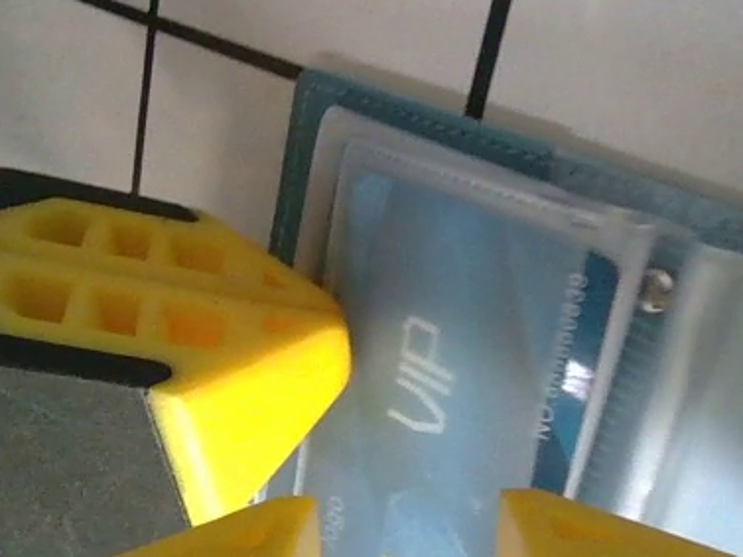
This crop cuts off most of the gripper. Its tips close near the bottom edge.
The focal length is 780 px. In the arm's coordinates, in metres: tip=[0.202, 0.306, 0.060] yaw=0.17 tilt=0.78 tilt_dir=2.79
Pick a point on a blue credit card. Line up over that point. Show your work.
Blue credit card: at (448, 396)
Going straight down, the gripper lands at: (566, 442)
Error right in the picture ≈ -0.023 m
Error up in the picture ≈ 0.003 m
Picture right, in the arm's axes = (cos(yaw), sin(yaw)) = (cos(0.17), sin(0.17)) = (0.986, 0.169)
Picture up, in the arm's axes = (-sin(yaw), cos(yaw)) = (-0.169, 0.986)
Move = error right × picture right + error up × picture up = -0.023 × (0.986, 0.169) + 0.003 × (-0.169, 0.986) = (-0.023, -0.001) m
Target = tip + move = (0.202, 0.306) + (-0.023, -0.001) = (0.179, 0.305) m
Length of the move = √((-0.023)² + (-0.001)²) = 0.023 m
Lined up to begin with (within 0.02 m)? 0.023 ≥ 0.02, so no
